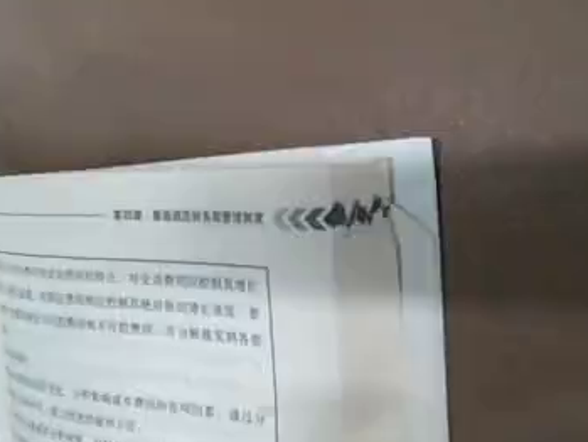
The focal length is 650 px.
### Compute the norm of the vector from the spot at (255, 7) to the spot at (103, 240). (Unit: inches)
Around 3.0 in.

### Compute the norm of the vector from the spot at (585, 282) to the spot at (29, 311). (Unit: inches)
Around 6.6 in.

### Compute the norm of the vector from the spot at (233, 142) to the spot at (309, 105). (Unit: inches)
Around 1.1 in.

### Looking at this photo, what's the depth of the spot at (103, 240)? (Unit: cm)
18.9 cm or so.

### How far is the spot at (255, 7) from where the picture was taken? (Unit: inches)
The camera is 6.6 in from the spot at (255, 7).

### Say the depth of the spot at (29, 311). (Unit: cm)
The spot at (29, 311) sits about 21.1 cm away.

